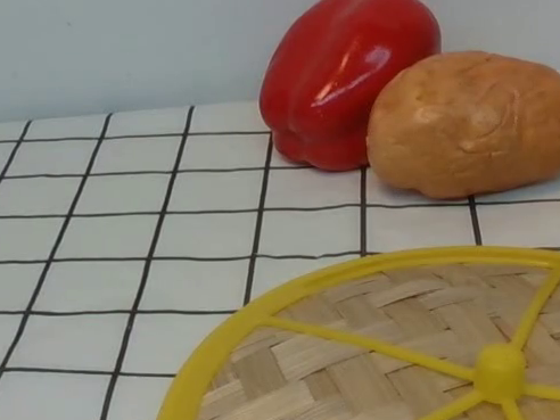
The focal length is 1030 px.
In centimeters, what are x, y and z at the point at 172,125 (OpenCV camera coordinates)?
(-5.9, -4.7, 56.9)

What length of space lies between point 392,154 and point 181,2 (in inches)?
6.80

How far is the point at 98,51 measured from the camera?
1.915ft

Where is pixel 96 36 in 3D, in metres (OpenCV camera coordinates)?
(-0.104, -0.098, 0.578)

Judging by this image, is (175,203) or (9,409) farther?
(175,203)

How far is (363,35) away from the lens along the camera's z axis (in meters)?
0.489

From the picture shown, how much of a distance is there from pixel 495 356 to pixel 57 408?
16.1cm

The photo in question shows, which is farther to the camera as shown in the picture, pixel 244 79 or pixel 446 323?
pixel 244 79

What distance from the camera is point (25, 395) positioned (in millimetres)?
383

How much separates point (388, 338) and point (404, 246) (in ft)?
0.315

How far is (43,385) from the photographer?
1.273ft

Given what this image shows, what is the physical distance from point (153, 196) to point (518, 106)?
0.570ft

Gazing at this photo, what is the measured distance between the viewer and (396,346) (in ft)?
1.155

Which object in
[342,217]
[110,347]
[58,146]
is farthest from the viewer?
[58,146]

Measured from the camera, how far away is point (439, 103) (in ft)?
1.472

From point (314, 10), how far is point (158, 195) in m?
0.119

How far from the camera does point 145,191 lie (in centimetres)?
51.0

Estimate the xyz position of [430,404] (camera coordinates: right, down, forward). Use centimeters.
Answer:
(4.6, 6.0, 32.4)

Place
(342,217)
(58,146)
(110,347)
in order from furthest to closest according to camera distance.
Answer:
(58,146)
(342,217)
(110,347)

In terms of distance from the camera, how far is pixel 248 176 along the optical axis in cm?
51.3

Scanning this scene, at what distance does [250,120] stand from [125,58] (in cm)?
8.4

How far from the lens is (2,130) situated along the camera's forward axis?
582mm
